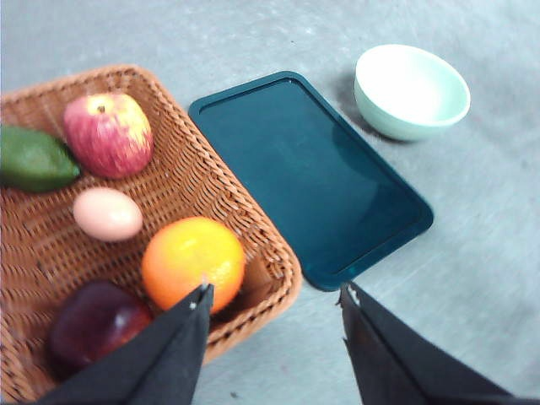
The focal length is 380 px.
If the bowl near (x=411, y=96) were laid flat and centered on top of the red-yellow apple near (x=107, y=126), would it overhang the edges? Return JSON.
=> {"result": "yes"}
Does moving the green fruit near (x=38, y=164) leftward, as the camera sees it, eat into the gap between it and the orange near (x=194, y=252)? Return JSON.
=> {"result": "no"}
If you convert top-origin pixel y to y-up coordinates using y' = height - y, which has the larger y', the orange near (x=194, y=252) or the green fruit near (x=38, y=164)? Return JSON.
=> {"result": "the green fruit"}
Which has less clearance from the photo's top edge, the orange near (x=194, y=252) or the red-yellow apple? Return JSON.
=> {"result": "the red-yellow apple"}
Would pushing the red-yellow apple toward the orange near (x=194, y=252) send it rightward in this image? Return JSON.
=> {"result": "yes"}
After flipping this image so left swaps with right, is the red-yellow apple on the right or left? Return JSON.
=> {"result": "right"}
